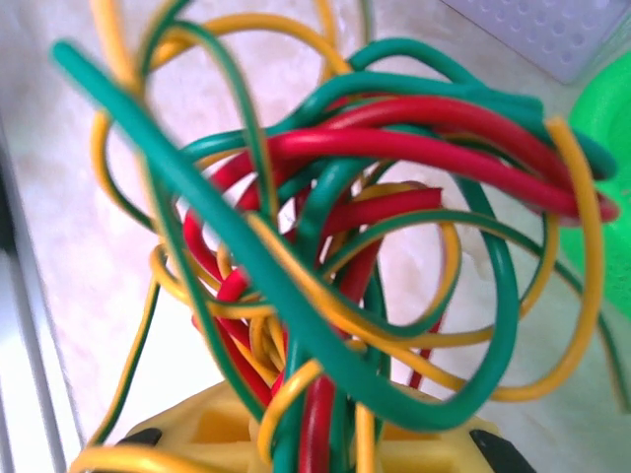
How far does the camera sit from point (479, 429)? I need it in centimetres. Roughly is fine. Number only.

6

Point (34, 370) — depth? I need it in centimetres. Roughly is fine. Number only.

25

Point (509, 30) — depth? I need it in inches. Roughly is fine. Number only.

12

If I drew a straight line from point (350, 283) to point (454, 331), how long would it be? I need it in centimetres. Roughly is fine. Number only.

19

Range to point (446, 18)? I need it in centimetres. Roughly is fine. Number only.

33

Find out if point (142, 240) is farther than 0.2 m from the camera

yes

